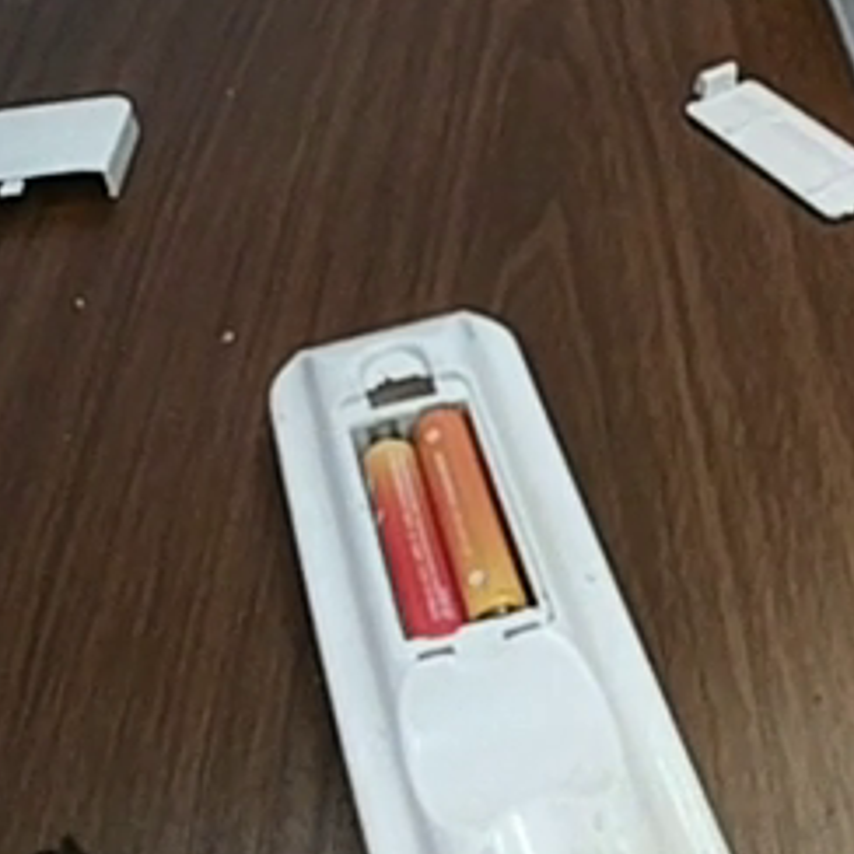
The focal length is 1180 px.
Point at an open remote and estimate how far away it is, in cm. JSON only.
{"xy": [498, 834], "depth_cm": 15.0}
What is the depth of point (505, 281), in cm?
26.1
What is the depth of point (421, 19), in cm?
34.7
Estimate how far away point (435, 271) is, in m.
0.264
